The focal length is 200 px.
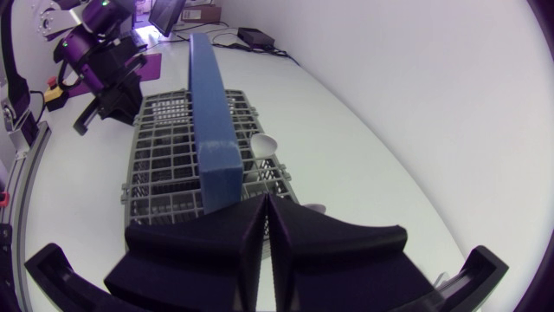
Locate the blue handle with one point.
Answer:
(216, 165)

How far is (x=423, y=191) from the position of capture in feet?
1.323

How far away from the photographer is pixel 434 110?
35.5cm

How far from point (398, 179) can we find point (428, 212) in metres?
0.122

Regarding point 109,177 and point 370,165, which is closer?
point 109,177

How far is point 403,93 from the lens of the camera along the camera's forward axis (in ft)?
1.398

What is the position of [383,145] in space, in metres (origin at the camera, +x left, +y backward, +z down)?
(-0.332, -0.502, -0.002)

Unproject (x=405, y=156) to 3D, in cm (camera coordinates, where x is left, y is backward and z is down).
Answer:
(-38.0, -45.3, 2.9)

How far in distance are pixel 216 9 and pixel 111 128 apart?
187.5 cm

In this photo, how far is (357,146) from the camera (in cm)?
45.8

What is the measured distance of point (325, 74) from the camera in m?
0.675

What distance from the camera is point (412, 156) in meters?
0.432

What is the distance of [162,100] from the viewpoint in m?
0.221

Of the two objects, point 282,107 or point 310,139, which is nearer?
point 310,139

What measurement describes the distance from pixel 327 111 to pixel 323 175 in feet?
0.834

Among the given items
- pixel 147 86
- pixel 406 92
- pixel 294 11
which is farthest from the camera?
pixel 294 11

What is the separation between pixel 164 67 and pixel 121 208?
1.648 ft

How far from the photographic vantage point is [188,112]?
0.213 metres
